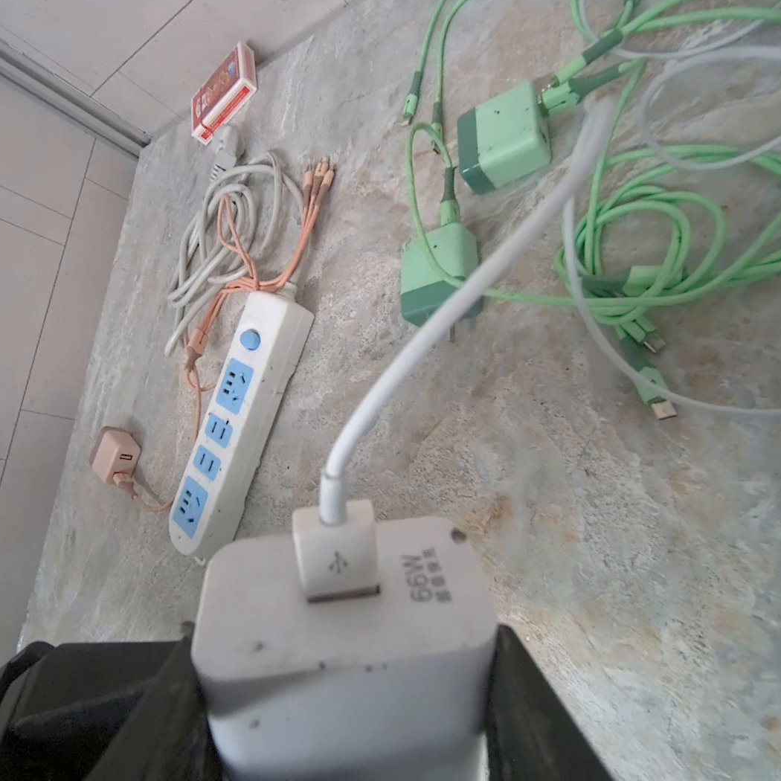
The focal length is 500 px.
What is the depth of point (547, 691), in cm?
7.3
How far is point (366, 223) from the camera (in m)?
0.366
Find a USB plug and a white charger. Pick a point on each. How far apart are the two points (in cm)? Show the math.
USB plug: at (334, 553), depth ≈ 8.3 cm
White charger: at (338, 686), depth ≈ 7.6 cm
Offset in the image plane ≈ 1.6 cm
Depth offset = 8.3 − 7.6 = 0.7 cm
Distance = √(offset in the image plane² + depth offset²) = √(1.6² + 0.7²) = 1.7 cm
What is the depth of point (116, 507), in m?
0.504
